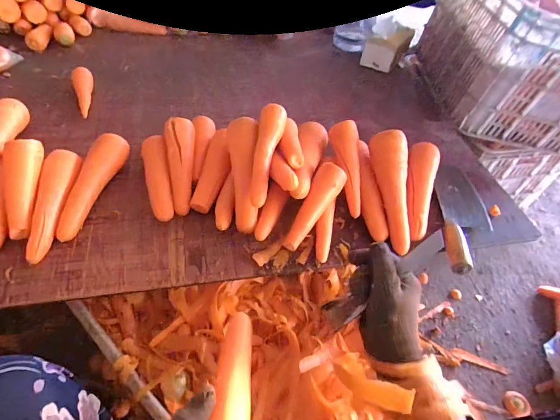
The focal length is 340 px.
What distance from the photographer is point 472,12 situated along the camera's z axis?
825mm

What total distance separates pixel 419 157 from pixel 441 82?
395mm

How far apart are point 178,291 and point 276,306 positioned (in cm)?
16.0

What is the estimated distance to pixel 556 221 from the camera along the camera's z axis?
1.078 metres

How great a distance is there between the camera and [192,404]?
11.00 inches

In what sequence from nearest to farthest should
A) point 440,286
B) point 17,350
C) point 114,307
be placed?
point 114,307 < point 17,350 < point 440,286

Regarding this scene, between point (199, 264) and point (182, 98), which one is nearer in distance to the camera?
point (199, 264)

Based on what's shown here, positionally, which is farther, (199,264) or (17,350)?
(17,350)

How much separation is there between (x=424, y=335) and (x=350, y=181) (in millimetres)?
491

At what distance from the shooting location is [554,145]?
82.5cm

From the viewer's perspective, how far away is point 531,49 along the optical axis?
2.168 feet

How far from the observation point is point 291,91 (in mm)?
808

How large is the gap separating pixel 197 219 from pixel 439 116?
1.983 feet

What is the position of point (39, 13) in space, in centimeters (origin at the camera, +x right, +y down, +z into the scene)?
(-63.9, -52.4, 90.6)

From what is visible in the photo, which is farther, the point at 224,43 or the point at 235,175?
the point at 224,43

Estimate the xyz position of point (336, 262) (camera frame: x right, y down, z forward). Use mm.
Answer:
(87, 81, 528)

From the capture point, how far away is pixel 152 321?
1.809 feet

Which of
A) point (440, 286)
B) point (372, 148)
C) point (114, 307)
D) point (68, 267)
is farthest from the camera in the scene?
point (440, 286)

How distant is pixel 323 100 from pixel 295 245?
43.0 cm

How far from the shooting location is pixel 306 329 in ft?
1.770

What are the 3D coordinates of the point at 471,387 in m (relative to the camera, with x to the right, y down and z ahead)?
(0.425, 0.394, 0.754)

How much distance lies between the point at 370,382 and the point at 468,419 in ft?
0.308

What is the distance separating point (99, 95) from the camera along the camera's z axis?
73.4 cm
